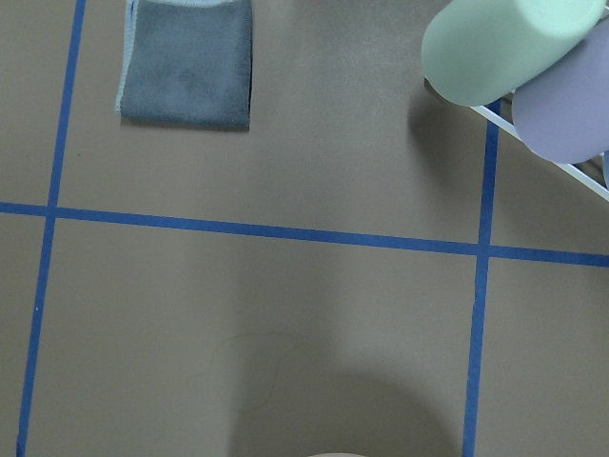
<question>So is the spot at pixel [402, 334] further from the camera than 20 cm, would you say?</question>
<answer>Yes</answer>
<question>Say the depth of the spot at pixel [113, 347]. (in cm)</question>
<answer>40.4 cm</answer>
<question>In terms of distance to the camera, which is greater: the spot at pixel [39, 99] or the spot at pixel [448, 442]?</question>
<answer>The spot at pixel [39, 99]</answer>
